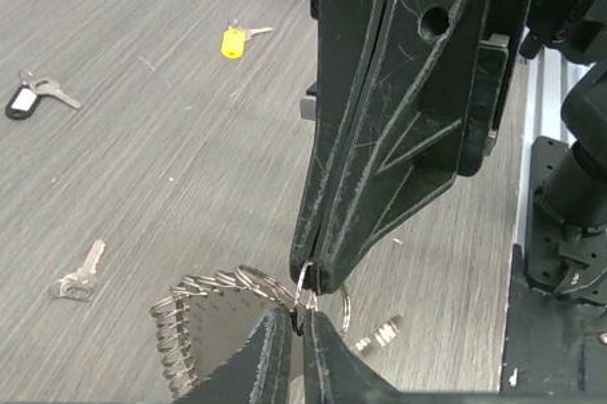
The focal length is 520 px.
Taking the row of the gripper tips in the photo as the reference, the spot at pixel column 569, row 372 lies below it.
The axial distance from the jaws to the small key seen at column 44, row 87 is 34.2 cm.
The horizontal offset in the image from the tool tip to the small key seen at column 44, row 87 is 23.4 cm to the left.
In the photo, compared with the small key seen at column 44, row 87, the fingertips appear lower.
